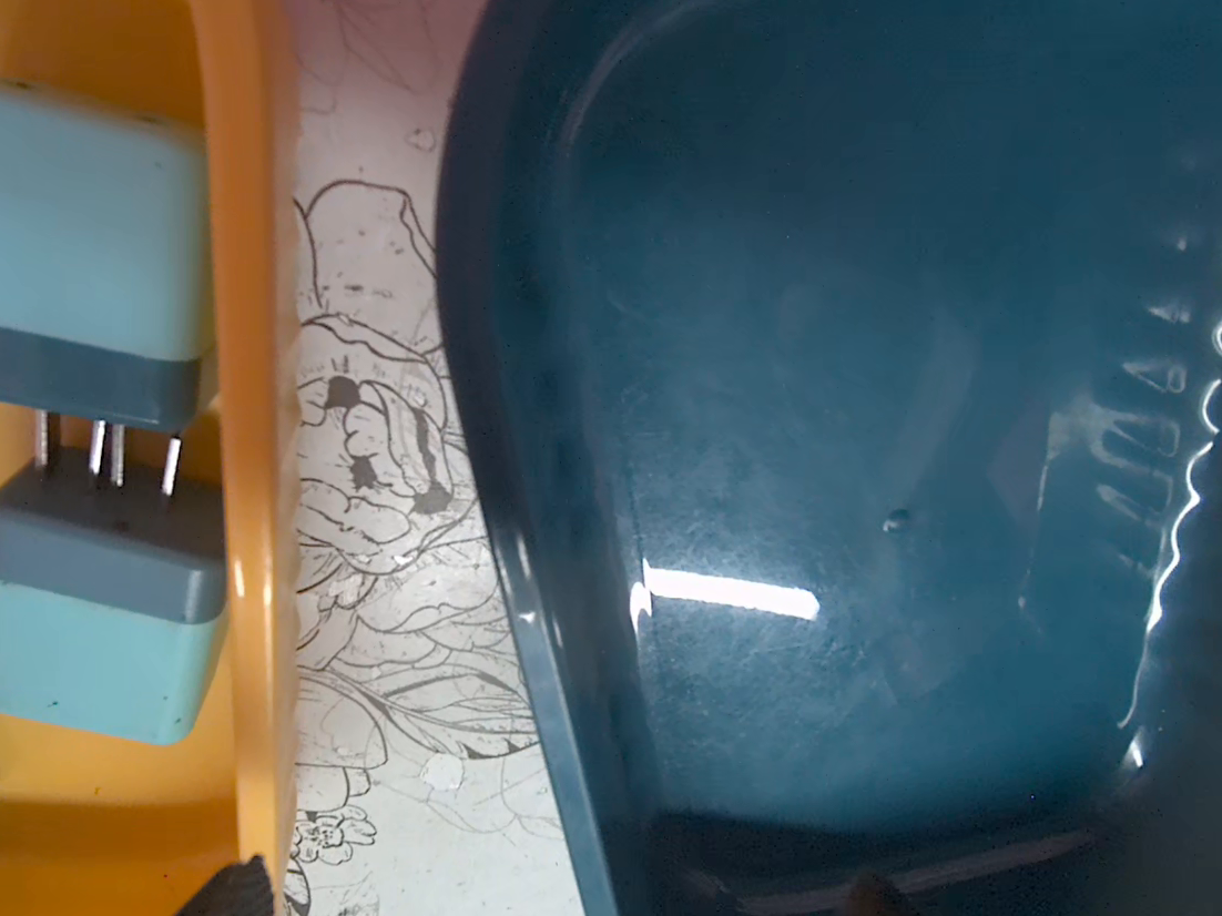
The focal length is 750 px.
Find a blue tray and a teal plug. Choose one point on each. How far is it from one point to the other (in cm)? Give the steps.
Blue tray: pixel (1047, 223), depth ≈ 14.7 cm
Teal plug: pixel (100, 556), depth ≈ 13.4 cm
Gap in the image plane ≈ 18.8 cm
Depth gap = 14.7 − 13.4 = 1.3 cm
Straight-line distance = √(gap in the image plane² + depth gap²) = √(18.8² + 1.3²) = 18.8 cm
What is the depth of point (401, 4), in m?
0.127
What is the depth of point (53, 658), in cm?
14.2
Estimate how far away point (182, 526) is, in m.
0.140
